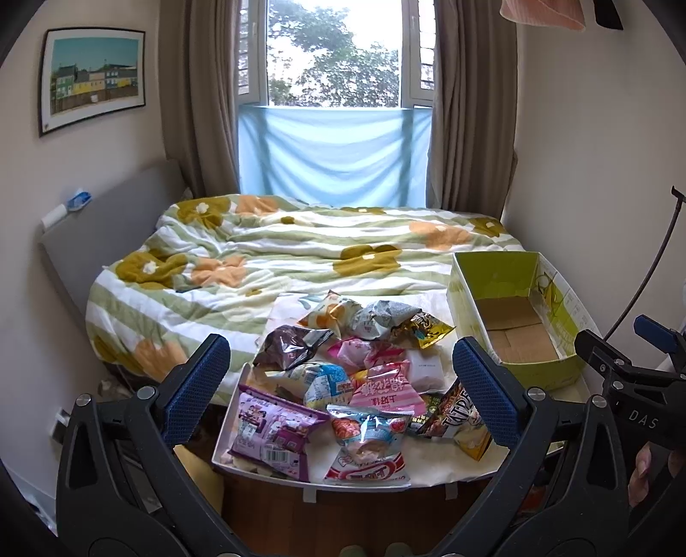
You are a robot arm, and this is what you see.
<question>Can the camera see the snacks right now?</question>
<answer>Yes.</answer>
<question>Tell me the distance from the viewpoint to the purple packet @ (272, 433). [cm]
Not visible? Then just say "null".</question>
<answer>Maybe 26.7 centimetres.</answer>
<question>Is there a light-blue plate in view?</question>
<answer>No.</answer>
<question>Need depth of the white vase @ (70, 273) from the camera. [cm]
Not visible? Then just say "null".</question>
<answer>null</answer>
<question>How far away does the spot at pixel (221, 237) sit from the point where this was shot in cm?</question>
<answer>The depth is 118.3 centimetres.</answer>
